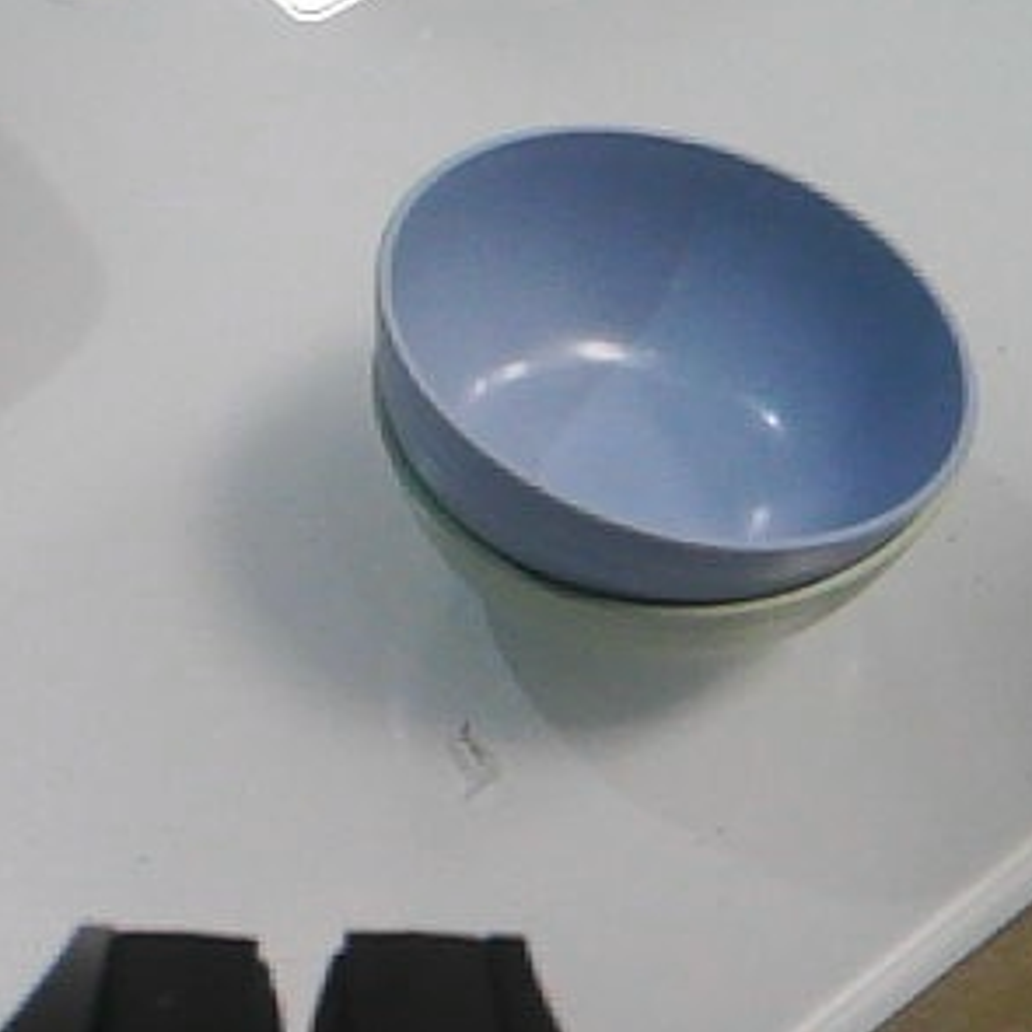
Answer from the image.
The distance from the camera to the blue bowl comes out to 17.1 in.
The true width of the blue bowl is 5.2 in.
